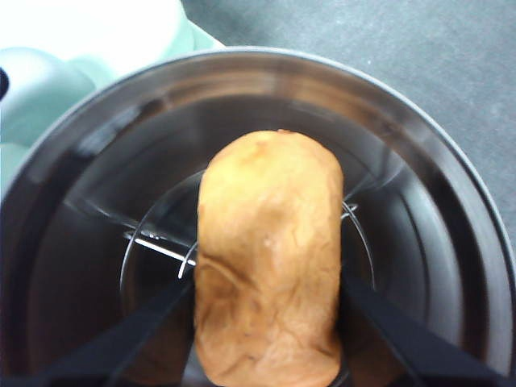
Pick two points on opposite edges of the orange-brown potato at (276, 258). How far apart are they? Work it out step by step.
Actual size ~ 4.4 cm
Edge pixels: (197, 258), (340, 258)
Apparent size = 340 - 197 = 143 px
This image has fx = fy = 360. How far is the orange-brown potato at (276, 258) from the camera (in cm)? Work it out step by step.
Distance = focal length * actual size / apparent size = 360 * 4.4 / 143 = 11.1 cm
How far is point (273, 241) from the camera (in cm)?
10.3
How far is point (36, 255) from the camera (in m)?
0.11
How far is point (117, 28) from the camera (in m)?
0.17
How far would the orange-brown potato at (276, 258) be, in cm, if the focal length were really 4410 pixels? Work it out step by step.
Distance = focal length * actual size / apparent size = 4410 * 4.4 / 143 = 135.7 cm
